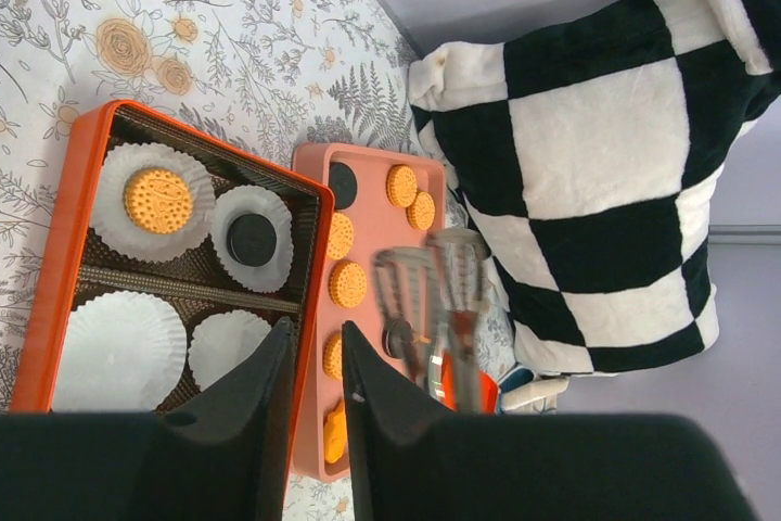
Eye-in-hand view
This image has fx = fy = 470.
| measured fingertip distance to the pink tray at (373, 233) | 38.0 centimeters |
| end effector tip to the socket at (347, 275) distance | socket not found |
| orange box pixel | (64, 250) |
